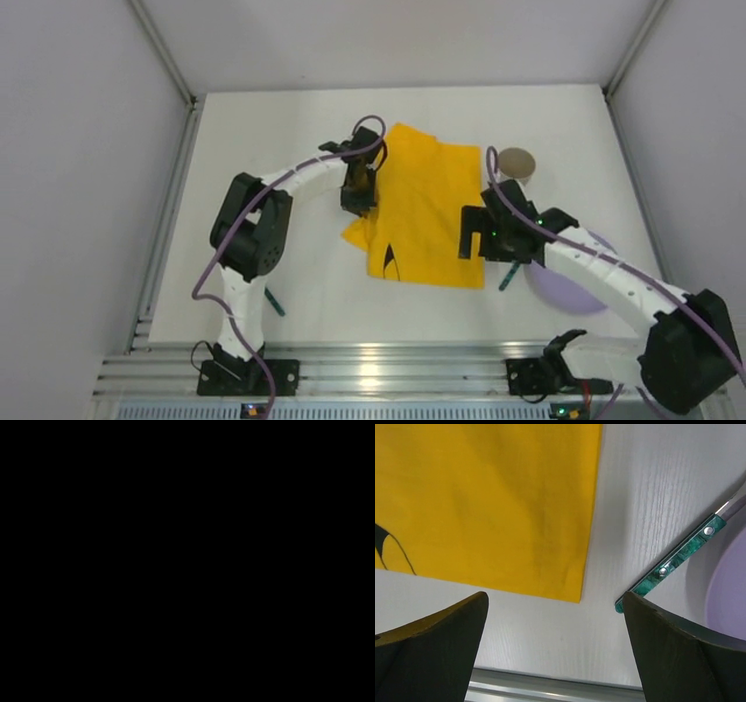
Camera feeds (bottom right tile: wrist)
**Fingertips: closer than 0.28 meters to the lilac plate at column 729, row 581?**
yes

